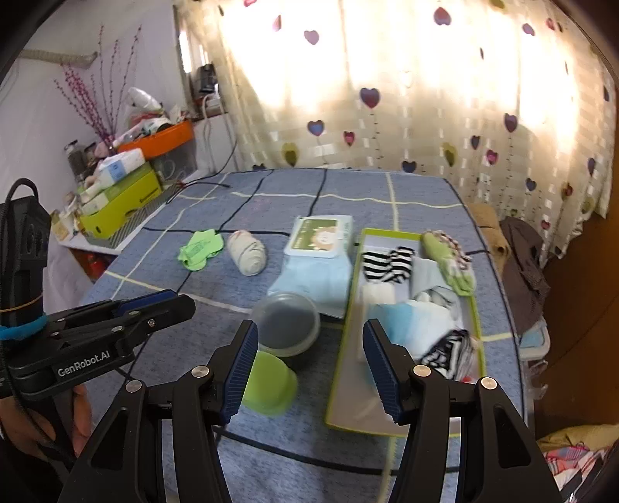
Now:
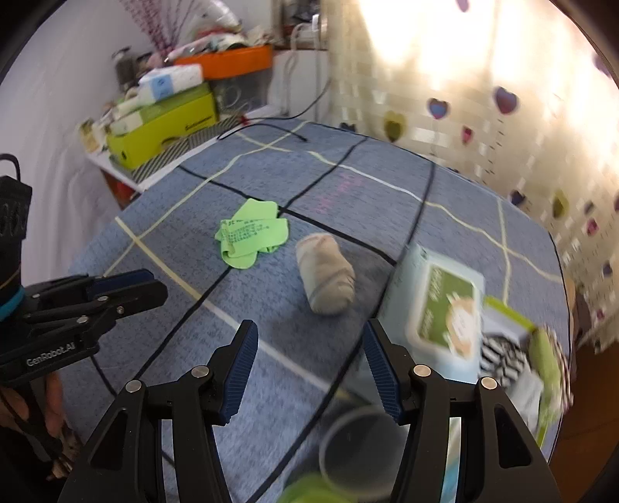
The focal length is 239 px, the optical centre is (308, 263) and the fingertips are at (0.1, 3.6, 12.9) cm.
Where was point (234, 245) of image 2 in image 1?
[191, 259]
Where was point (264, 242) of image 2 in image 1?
[208, 250]
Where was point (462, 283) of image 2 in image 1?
[327, 221]
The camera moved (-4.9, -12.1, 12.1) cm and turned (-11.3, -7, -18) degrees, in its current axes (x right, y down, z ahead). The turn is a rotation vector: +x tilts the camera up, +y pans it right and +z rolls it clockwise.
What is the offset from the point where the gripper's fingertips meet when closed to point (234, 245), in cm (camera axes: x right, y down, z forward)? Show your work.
Same point in image 1: (191, 259)
Lens distortion: too large to triangulate
Depth by eye ≈ 26.9 cm
Right of the camera ≈ -8.7 cm
Down from the camera ≈ -2.0 cm
From the fingertips = (right, down, depth) - fingertips = (-8.7, -2.0, 26.9) - (0.1, 3.6, 12.9) = (-8.8, -5.6, 14.0) cm
Between the fingers? no
